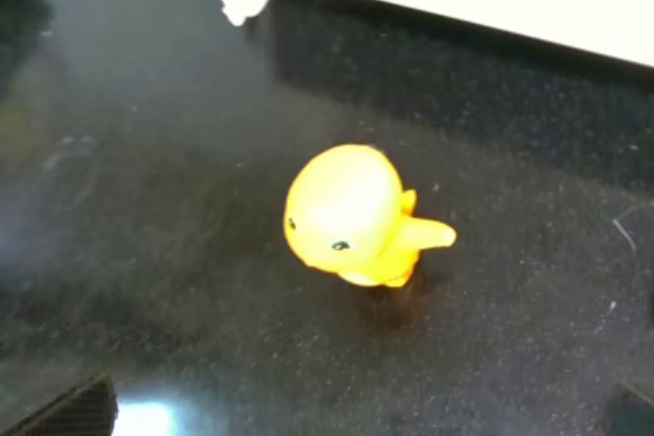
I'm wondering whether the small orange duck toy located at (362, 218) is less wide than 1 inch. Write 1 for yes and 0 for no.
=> 0
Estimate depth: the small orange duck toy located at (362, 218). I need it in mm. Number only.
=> 260
